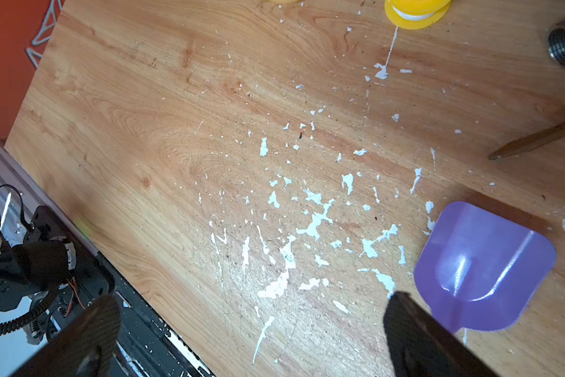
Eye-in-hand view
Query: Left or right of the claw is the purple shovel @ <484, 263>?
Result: Right
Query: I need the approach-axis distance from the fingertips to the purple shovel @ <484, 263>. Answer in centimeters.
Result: Around 9.9 cm
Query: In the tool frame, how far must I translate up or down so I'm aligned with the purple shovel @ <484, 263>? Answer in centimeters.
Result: Down by 8.6 cm
